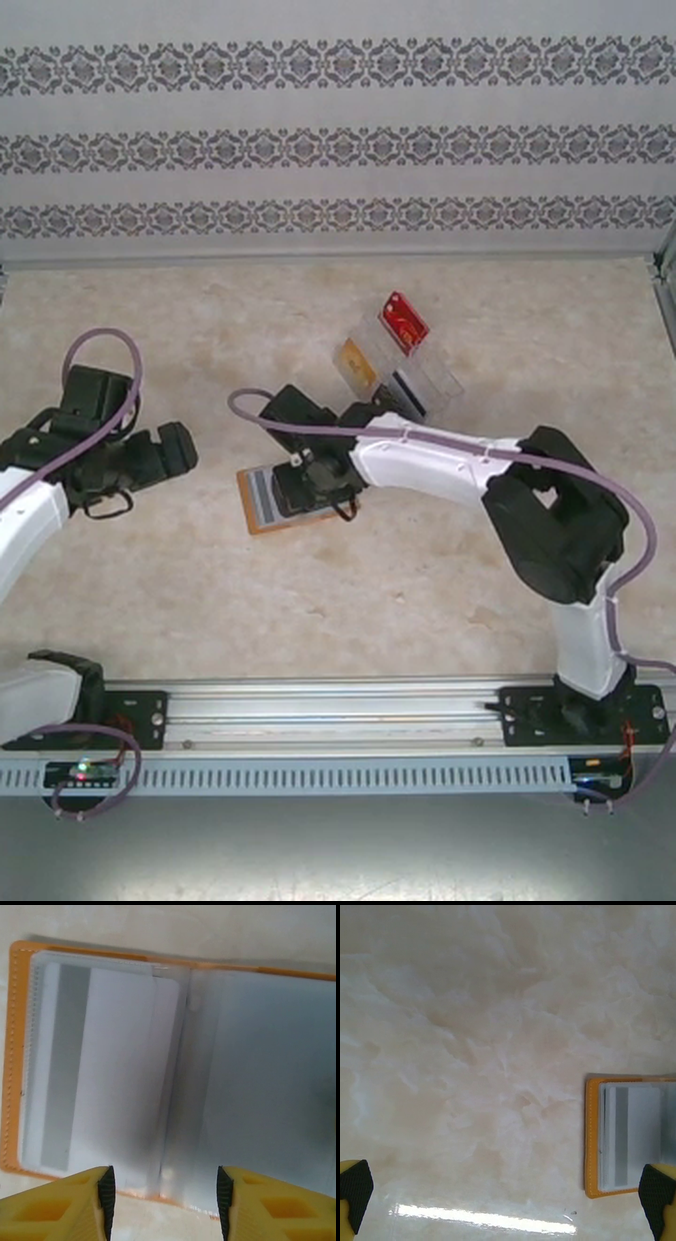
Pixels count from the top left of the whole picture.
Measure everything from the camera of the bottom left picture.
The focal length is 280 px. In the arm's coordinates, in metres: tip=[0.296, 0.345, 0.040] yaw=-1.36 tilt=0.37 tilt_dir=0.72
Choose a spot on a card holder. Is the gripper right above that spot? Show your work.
Card holder: pixel (192, 1066)
Where the gripper would land: (174, 1157)
Error right in the image ≈ 0.007 m
Error up in the image ≈ 0.036 m
Image right, in the arm's axes = (cos(yaw), sin(yaw)) = (cos(-1.36), sin(-1.36)) = (0.209, -0.978)
Image up, in the arm's axes = (-sin(yaw), cos(yaw)) = (0.978, 0.209)
Move = error right · image right + error up · image up = 0.007 · (0.209, -0.978) + 0.036 · (0.978, 0.209) = (0.037, 0.001) m
Target = tip + move = (0.296, 0.345) + (0.037, 0.001) = (0.333, 0.346) m
Distance to move = √(0.037² + 0.001²) = 0.037 m
Lined up (within 0.02 m)? 0.037 ≥ 0.02, so no
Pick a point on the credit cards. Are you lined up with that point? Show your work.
Credit cards: pixel (98, 1073)
Where the gripper would land: (174, 1157)
Error right in the image ≈ -0.031 m
Error up in the image ≈ 0.033 m
Image right, in the arm's axes = (cos(yaw), sin(yaw)) = (cos(-1.36), sin(-1.36)) = (0.209, -0.978)
Image up, in the arm's axes = (-sin(yaw), cos(yaw)) = (0.978, 0.209)
Move = error right · image right + error up · image up = -0.031 · (0.209, -0.978) + 0.033 · (0.978, 0.209) = (0.026, 0.037) m
Target = tip + move = (0.296, 0.345) + (0.026, 0.037) = (0.322, 0.382) m
Distance to move = √(0.026² + 0.037²) = 0.045 m
Lined up (within 0.02 m)? 0.045 ≥ 0.02, so no
